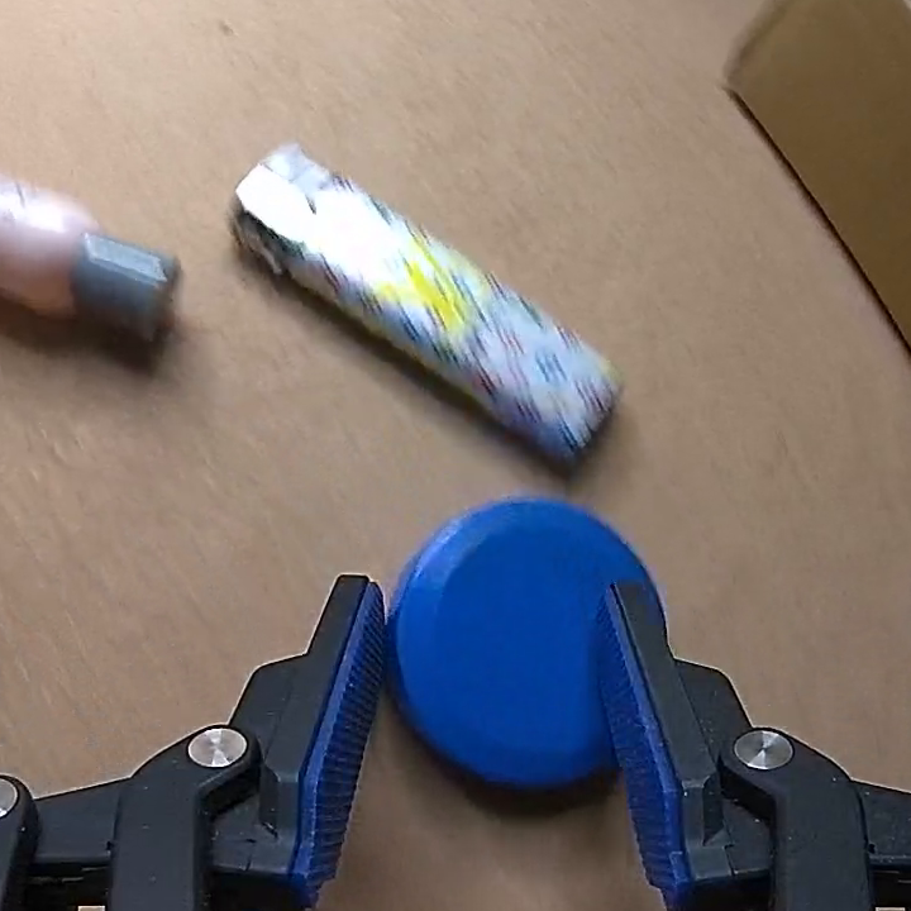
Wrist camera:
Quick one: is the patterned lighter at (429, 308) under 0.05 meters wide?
yes

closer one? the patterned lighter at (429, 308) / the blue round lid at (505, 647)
blue round lid

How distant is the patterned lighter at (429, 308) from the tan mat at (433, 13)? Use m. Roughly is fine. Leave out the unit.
0.10

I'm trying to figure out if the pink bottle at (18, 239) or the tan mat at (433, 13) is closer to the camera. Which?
pink bottle

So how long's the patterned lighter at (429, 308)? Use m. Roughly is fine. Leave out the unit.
0.09

